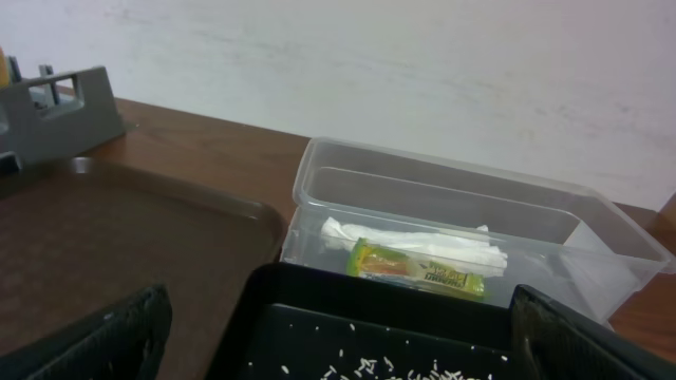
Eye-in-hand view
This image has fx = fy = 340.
Operator: distance camera point (61, 280)
Robot: The camera is 0.277 m from point (61, 280).
Operator: Which is at a greater distance from the camera, point (376, 324) or point (49, 24)?
Robot: Point (49, 24).
Operator: What's the range from the camera to point (638, 120)?
Robot: 0.547 m or so.
Operator: What's the distance between point (35, 268) and point (638, 120)?
Robot: Straight line: 0.803 m.
Operator: Report the depth value at point (425, 255).
Robot: 0.318 m from the camera.
Operator: From this vantage point, how far off is point (35, 268)?
Robot: Maybe 0.281 m.
Operator: In this picture, how far from the camera is point (79, 261)?
Robot: Depth: 0.295 m.
